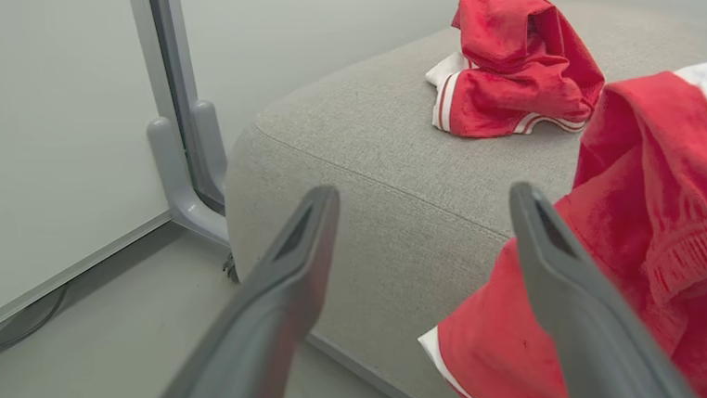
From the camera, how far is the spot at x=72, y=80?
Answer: 63.9 cm
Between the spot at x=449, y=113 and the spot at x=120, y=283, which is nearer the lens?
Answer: the spot at x=449, y=113
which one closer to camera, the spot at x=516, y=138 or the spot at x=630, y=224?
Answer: the spot at x=630, y=224
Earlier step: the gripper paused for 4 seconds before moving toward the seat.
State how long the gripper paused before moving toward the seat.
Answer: The gripper paused for 4 seconds.
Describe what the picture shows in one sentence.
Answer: Two grey gripper fingers reach toward a rounded grey upholstered seat with crumpled red and white clothing on and beside it, next to a white panel on a wheeled grey frame.
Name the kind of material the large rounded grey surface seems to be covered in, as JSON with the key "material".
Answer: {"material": "woven fabric"}
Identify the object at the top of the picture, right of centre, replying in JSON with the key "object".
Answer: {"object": "crumpled red garment with white striped trim"}
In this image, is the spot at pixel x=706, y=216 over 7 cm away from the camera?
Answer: yes
